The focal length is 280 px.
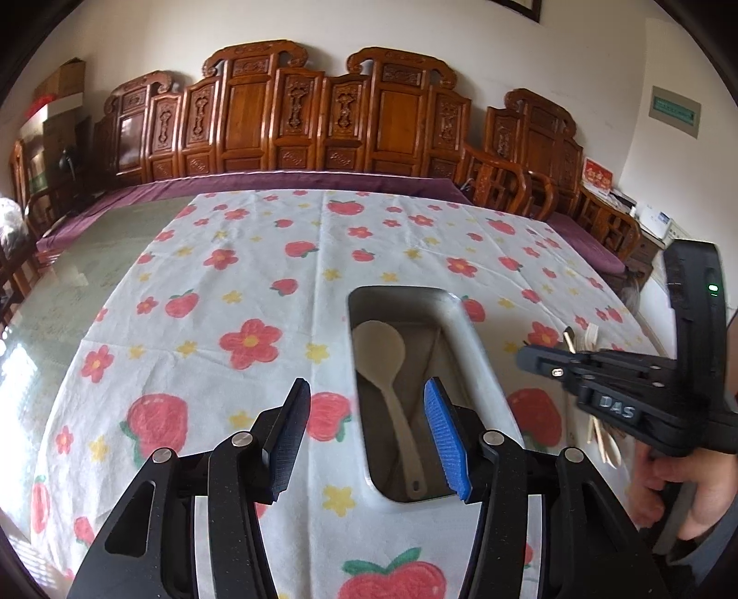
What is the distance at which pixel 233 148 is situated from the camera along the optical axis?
41.35 inches

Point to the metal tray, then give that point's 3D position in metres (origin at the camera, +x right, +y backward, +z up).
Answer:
(476, 349), at (0.102, -0.254, -0.034)

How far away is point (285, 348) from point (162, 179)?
4.675 ft

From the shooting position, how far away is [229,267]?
37.8 cm

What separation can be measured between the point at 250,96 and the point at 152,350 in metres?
1.276

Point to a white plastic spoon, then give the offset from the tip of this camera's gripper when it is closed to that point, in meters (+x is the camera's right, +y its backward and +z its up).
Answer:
[385, 363], offset (0.017, -0.135, -0.013)

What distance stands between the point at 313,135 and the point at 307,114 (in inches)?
4.33

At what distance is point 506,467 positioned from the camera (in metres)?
0.063

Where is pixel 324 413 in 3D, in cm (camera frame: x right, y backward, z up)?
(-4.0, -24.1, -8.9)

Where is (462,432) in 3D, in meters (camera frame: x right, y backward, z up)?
(0.030, -0.083, -0.039)

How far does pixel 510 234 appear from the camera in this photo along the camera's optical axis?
1.968 ft

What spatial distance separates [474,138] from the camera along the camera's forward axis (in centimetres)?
117.7

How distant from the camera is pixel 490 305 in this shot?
387 millimetres

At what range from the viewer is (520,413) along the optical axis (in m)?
0.259

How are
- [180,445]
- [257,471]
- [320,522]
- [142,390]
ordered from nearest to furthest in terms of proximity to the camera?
[257,471] → [320,522] → [180,445] → [142,390]

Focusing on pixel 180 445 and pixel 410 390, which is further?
pixel 410 390

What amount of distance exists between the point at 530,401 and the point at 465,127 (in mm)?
1335

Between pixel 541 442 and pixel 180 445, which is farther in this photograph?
pixel 541 442

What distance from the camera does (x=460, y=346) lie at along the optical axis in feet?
0.947

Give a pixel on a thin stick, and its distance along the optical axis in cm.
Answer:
[432,351], 30.8 cm
